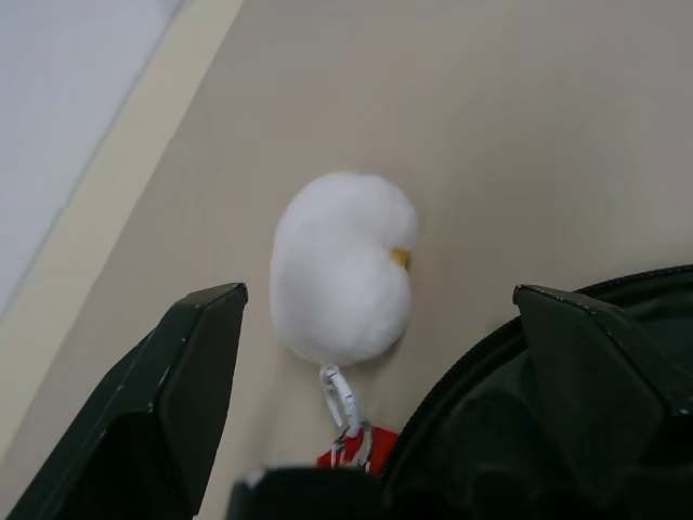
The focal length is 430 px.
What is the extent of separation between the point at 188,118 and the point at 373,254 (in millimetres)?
261

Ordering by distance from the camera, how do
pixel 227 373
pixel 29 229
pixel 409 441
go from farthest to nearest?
pixel 29 229
pixel 409 441
pixel 227 373

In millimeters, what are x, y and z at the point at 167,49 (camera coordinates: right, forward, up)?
(-164, 388, 196)

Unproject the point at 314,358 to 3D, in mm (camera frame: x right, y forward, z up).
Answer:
(-10, 139, -31)

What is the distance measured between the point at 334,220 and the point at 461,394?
0.211 feet

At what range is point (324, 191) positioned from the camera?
143 millimetres

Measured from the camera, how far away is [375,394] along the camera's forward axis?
140mm

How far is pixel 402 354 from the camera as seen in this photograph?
5.48 inches

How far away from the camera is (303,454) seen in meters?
0.15

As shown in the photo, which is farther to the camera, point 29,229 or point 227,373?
point 29,229

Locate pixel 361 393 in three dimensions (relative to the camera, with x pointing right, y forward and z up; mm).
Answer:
(5, 143, -44)

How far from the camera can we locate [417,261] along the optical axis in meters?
0.15

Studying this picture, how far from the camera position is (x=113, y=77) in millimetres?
377

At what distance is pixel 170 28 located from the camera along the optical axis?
0.40 m

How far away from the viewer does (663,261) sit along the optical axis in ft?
0.35

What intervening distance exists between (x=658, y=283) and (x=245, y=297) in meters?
0.10

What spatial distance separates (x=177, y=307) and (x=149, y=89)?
0.37 meters

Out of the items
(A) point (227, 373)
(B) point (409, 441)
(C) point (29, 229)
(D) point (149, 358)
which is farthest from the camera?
(C) point (29, 229)

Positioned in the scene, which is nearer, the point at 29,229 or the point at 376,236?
the point at 376,236

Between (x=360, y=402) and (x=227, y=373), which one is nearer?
(x=227, y=373)

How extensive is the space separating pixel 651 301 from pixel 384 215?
3.05 inches

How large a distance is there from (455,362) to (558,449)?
0.140 ft

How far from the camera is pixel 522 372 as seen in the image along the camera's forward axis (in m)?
0.11
